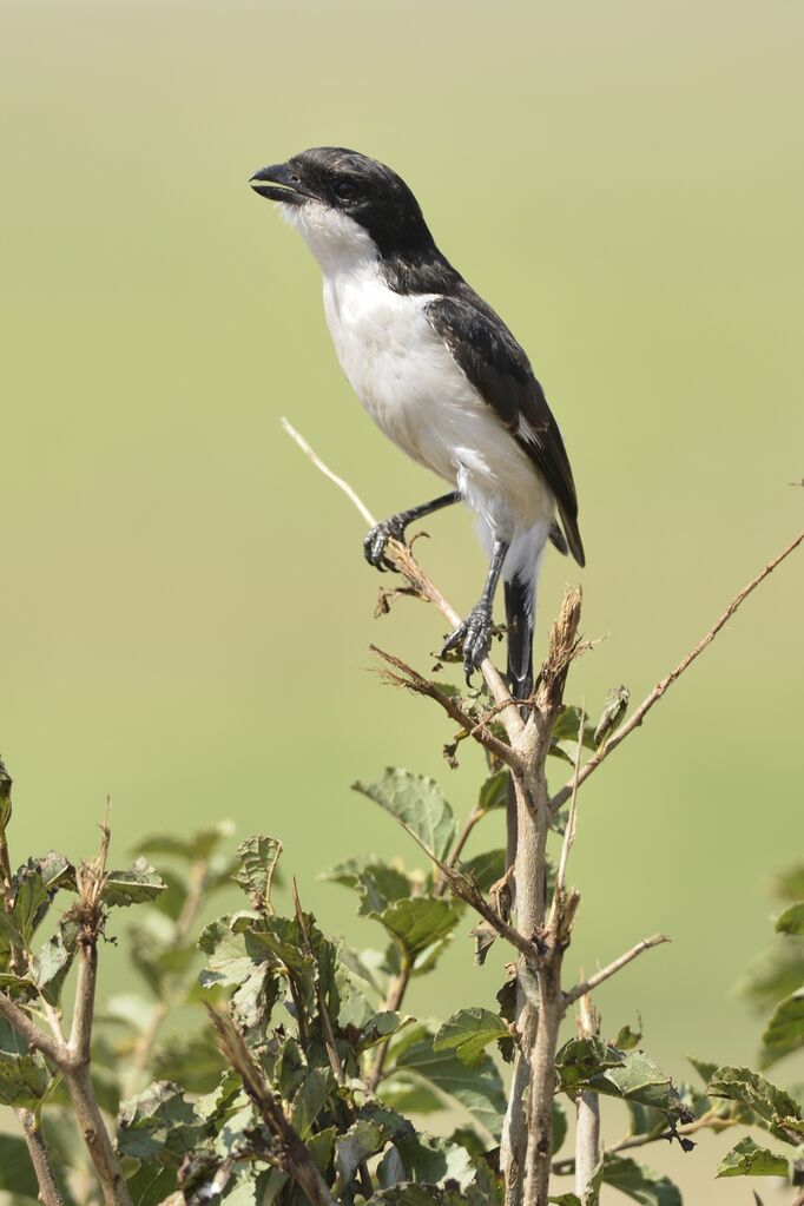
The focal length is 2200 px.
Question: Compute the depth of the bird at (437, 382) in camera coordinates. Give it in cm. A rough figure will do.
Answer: 60 centimetres.

